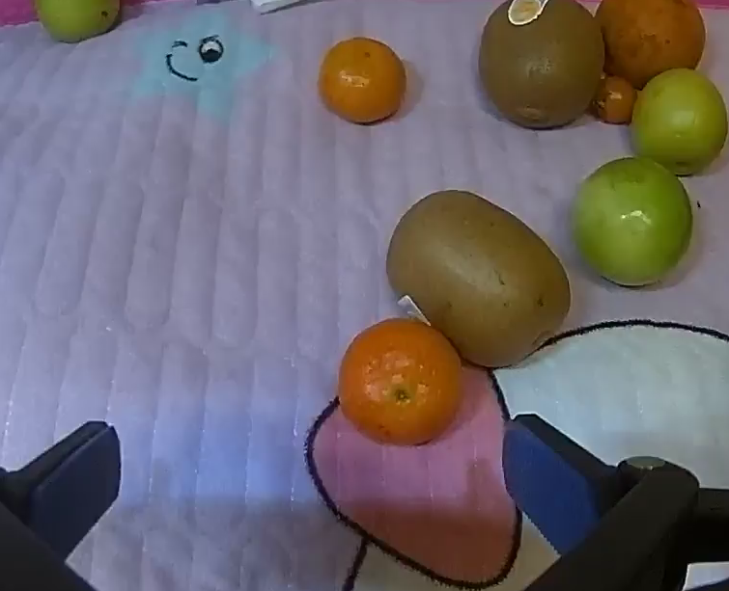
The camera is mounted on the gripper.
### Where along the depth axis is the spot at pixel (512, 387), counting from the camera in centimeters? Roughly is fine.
Approximately 26 cm.

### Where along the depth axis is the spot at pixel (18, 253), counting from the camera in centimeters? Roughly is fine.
Approximately 23 cm.

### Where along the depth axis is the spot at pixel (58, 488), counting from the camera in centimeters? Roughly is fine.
Approximately 11 cm.

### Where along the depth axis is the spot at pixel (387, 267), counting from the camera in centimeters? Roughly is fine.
Approximately 26 cm.

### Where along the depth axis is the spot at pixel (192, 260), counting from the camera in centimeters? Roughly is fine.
Approximately 26 cm.

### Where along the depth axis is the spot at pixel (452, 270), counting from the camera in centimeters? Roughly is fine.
Approximately 24 cm.

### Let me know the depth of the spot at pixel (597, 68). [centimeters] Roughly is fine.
Approximately 31 cm.

